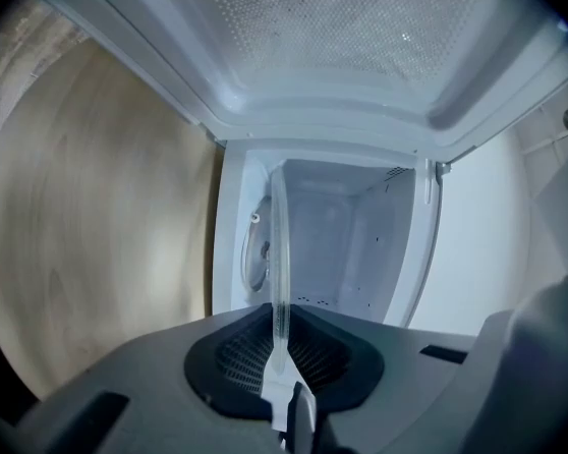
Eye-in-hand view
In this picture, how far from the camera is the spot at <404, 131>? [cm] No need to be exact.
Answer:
9
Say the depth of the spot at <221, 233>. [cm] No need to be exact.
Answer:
16
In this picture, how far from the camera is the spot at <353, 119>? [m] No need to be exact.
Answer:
0.09
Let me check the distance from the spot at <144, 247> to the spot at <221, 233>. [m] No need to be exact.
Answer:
0.08
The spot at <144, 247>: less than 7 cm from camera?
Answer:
nope
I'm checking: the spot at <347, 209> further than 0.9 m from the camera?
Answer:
nope
